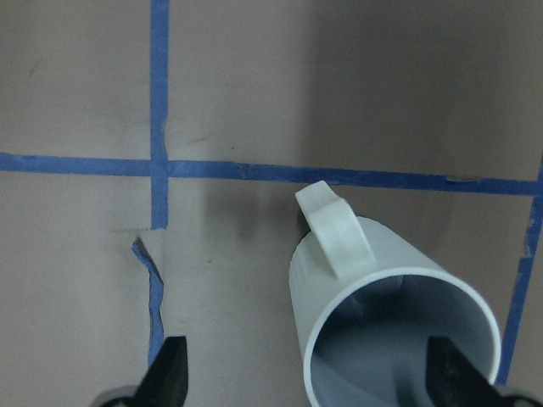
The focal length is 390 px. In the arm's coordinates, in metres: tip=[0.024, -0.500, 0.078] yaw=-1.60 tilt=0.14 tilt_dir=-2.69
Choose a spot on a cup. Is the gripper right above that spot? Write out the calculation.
Cup: at (370, 297)
Where the gripper would land: (304, 345)
Error right in the image ≈ 0.053 m
Error up in the image ≈ -0.019 m, ignoring height (the point only appears above the landing spot because of the viewpoint)
Image right, in the arm's axes = (cos(yaw), sin(yaw)) = (cos(-1.60), sin(-1.60)) = (-0.029, -1.000)
Image up, in the arm's axes = (-sin(yaw), cos(yaw)) = (1.000, -0.029)
Move = error right · image right + error up · image up = 0.053 · (-0.029, -1.000) + (-0.019) · (1.000, -0.029) = (-0.021, -0.052) m
Target = tip + move = (0.024, -0.500) + (-0.021, -0.052) = (0.003, -0.552) m
Distance to move = √((-0.021)² + (-0.052)²) = 0.056 m
Lined up (within 0.02 m)? 0.056 ≥ 0.02, so no
